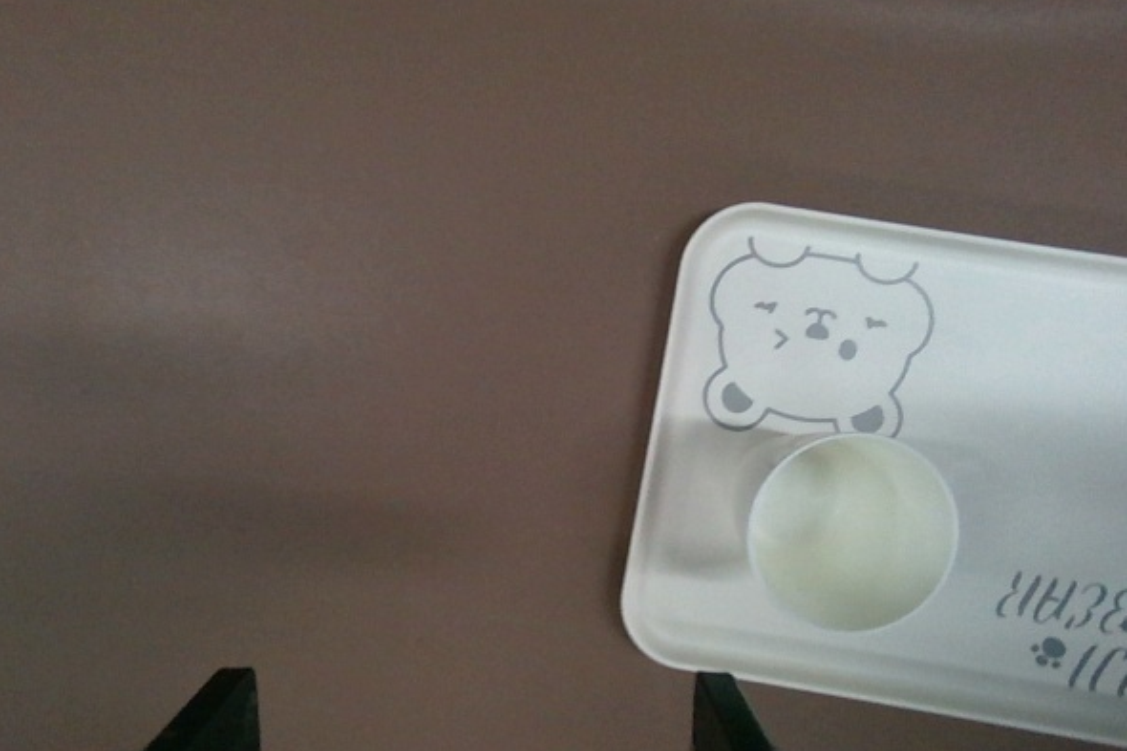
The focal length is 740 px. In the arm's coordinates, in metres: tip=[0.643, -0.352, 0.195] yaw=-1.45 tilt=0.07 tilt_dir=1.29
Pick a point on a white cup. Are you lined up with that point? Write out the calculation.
White cup: pixel (849, 516)
Spot straight below the gripper: (526, 530)
Offset right in the picture ≈ 0.155 m
Offset up in the picture ≈ 0.005 m
Picture right, in the arm's axes = (cos(yaw), sin(yaw)) = (cos(-1.45), sin(-1.45)) = (0.121, -0.993)
Picture up, in the arm's axes = (-sin(yaw), cos(yaw)) = (0.993, 0.121)
Move = offset right × picture right + offset up × picture up = 0.155 × (0.121, -0.993) + 0.005 × (0.993, 0.121) = (0.024, -0.153) m
Goal = tip + move = (0.643, -0.352) + (0.024, -0.153) = (0.667, -0.505) m
Length of the move = √(0.024² + (-0.153)²) = 0.155 m
Lined up (within 0.02 m)? 0.155 ≥ 0.02, so no
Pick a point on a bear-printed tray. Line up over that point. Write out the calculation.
Bear-printed tray: pixel (977, 350)
Spot straight below the gripper: (526, 530)
Offset right in the picture ≈ 0.212 m
Offset up in the picture ≈ 0.083 m
Picture right, in the arm's axes = (cos(yaw), sin(yaw)) = (cos(-1.45), sin(-1.45)) = (0.121, -0.993)
Picture up, in the arm's axes = (-sin(yaw), cos(yaw)) = (0.993, 0.121)
Move = offset right × picture right + offset up × picture up = 0.212 × (0.121, -0.993) + 0.083 × (0.993, 0.121) = (0.108, -0.200) m
Goal = tip + move = (0.643, -0.352) + (0.108, -0.200) = (0.751, -0.552) m
Length of the move = √(0.108² + (-0.200)²) = 0.227 m
Already lined up (within 0.02 m)? 0.227 ≥ 0.02, so no
